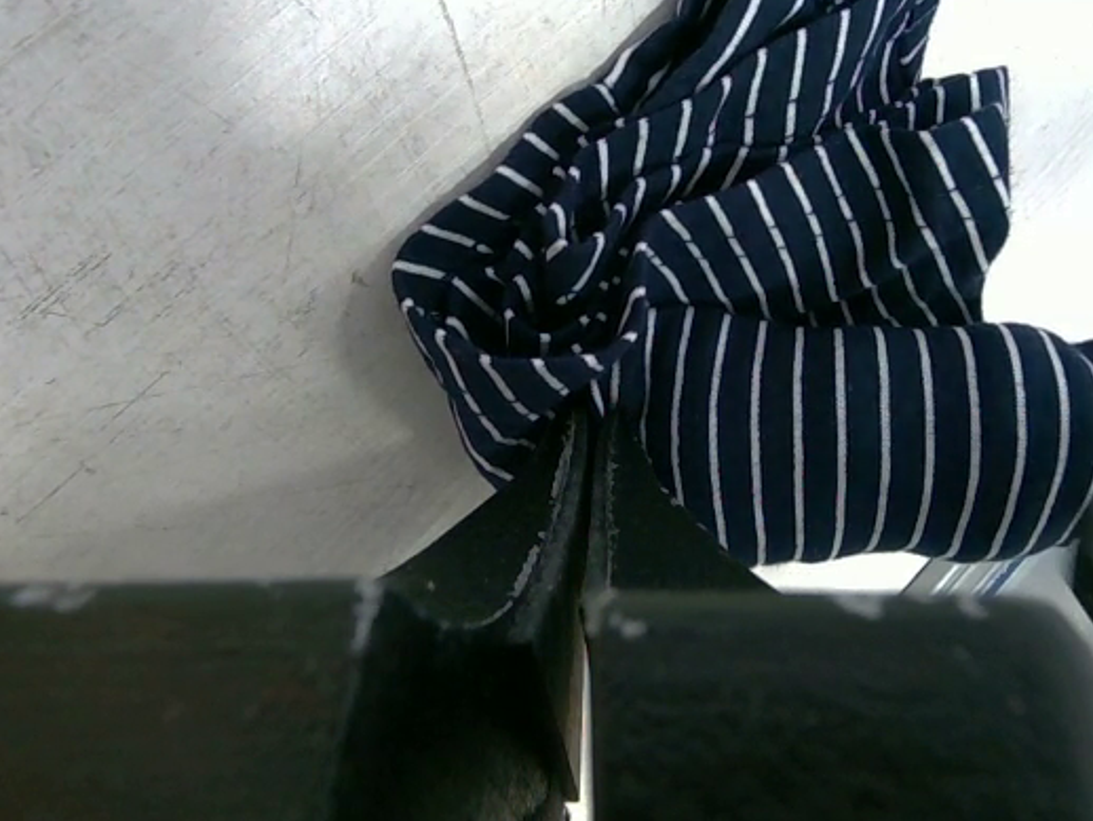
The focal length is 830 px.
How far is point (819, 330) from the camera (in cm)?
14.0
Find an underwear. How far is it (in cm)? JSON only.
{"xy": [802, 256], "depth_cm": 14.2}
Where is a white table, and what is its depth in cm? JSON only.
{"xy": [171, 129], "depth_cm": 9.5}
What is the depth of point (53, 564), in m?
0.110
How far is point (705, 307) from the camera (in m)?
0.139
